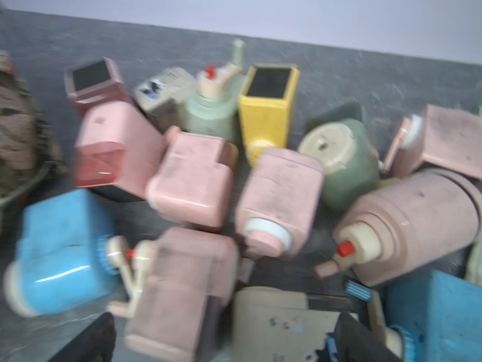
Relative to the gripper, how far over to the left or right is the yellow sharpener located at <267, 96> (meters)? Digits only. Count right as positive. 0.038
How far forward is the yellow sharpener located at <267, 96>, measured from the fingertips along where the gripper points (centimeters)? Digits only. 15.4
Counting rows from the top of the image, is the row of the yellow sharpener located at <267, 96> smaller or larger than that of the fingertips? smaller
